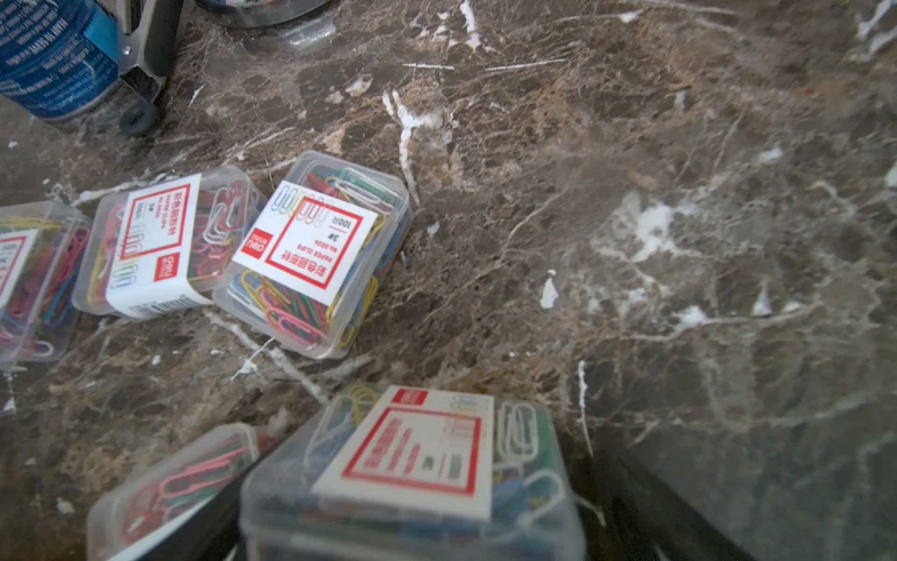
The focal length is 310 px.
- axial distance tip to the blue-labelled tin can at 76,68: 16.3 cm
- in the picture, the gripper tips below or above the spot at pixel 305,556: above
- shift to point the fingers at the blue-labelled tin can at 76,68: 23.2 cm left / 11.0 cm up
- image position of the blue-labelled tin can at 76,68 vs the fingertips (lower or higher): higher
